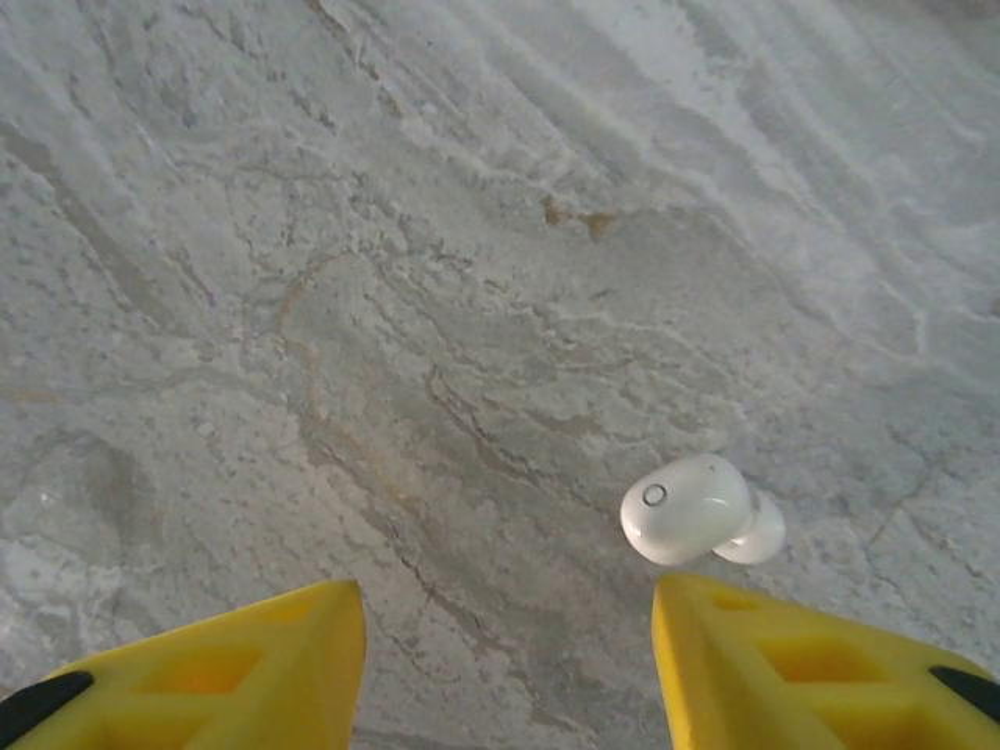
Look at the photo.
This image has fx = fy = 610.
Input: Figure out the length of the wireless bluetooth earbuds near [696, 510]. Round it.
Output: 3 cm
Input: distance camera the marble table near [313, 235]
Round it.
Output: 11 cm
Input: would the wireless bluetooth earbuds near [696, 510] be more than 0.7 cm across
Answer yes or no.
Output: yes
